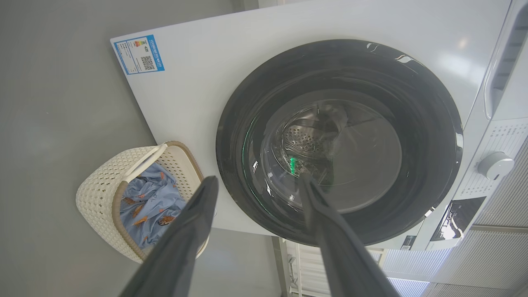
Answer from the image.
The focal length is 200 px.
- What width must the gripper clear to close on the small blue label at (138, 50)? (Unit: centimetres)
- 6.5 cm, roughly.
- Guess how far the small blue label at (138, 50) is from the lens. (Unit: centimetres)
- Close to 39.4 cm.
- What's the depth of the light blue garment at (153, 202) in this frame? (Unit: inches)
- Roughly 16.9 in.
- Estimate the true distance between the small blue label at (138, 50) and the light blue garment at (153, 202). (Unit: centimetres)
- approx 30.9 cm
